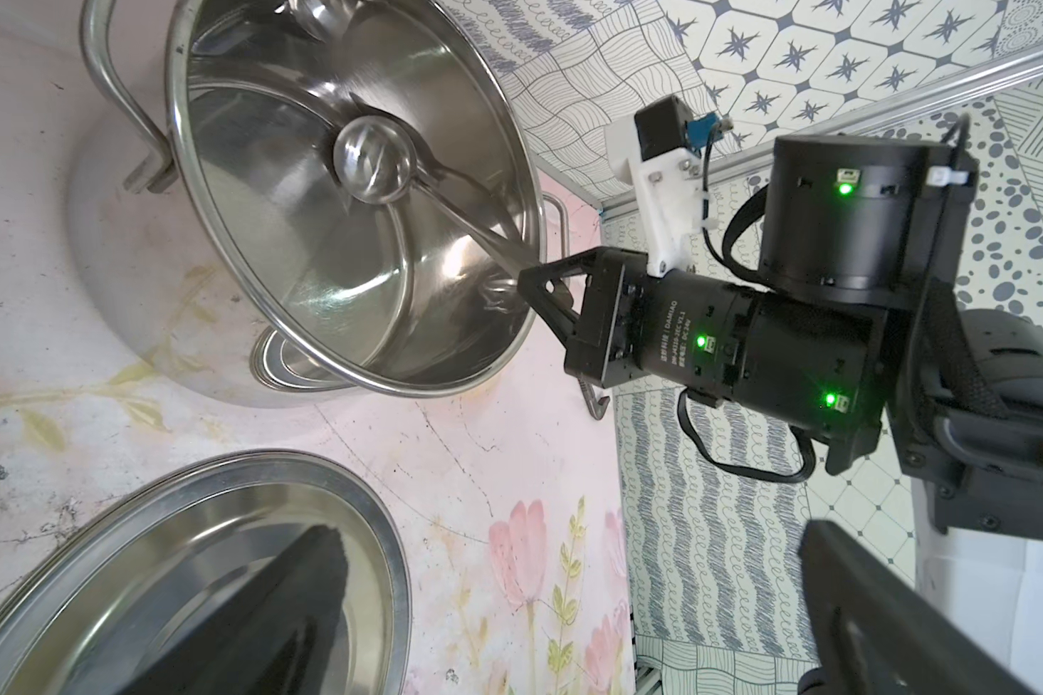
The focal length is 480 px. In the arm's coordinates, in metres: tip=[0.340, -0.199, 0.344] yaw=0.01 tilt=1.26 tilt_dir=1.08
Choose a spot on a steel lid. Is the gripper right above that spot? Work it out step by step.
Steel lid: pixel (169, 552)
Spot straight below the gripper: (67, 565)
Offset right in the image ≈ 0.042 m
Offset up in the image ≈ 0.008 m
Image right, in the arm's axes = (cos(yaw), sin(yaw)) = (cos(0.01), sin(0.01)) = (1.000, 0.010)
Image up, in the arm's axes = (-sin(yaw), cos(yaw)) = (-0.010, 1.000)
Move = offset right × image right + offset up × image up = 0.042 × (1.000, 0.010) + 0.008 × (-0.010, 1.000) = (0.042, 0.008) m
Goal = tip + move = (0.340, -0.199) + (0.042, 0.008) = (0.382, -0.191) m
Distance to move = √(0.042² + 0.008²) = 0.043 m
Lined up (within 0.02 m)? 0.043 ≥ 0.02, so no
